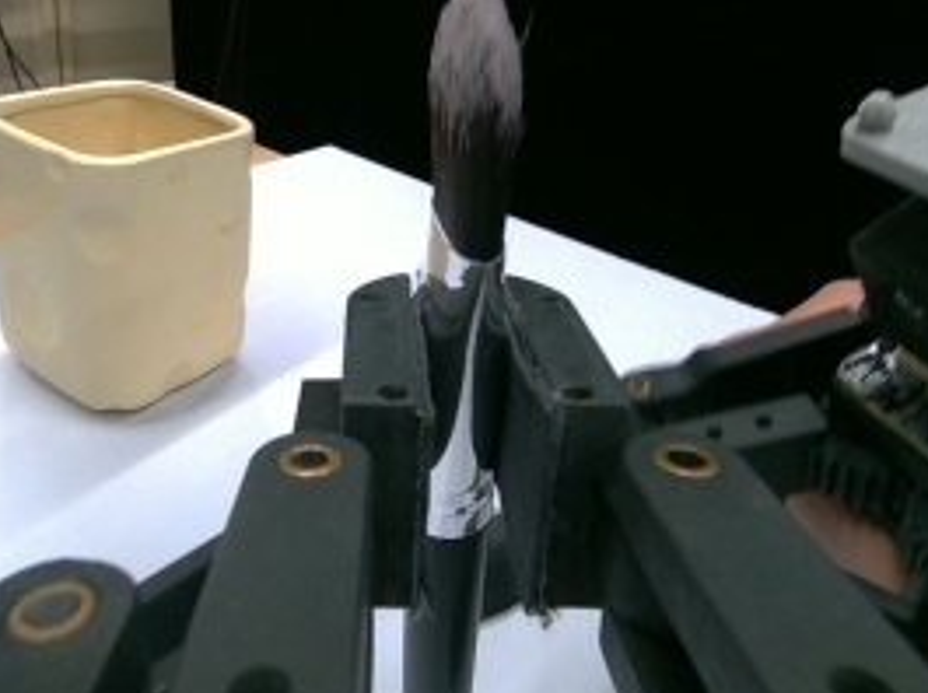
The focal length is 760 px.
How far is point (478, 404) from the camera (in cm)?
9.5
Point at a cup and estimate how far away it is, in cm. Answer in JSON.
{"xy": [141, 260], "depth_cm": 26.6}
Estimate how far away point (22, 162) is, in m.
0.254
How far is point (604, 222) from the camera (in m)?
1.055
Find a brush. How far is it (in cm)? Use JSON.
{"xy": [464, 379], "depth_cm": 9.4}
